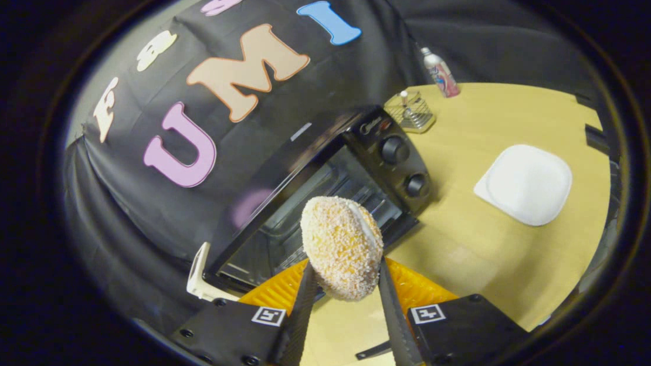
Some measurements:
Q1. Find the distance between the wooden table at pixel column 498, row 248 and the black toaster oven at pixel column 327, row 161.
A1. About 239 millimetres

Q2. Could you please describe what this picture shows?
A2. A gripper holds a pale yellow, white-speckled item in front of a black toaster oven on a yellowish table, with colourful letters on a dark cloth behind.

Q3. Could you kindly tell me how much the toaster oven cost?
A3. I can't tell from the photo.

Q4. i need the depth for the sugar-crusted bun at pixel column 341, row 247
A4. About 114 millimetres

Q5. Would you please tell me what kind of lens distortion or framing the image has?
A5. Fisheye distortion with dark, rounded edges.

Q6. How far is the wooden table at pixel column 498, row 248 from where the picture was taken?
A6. About 148 millimetres

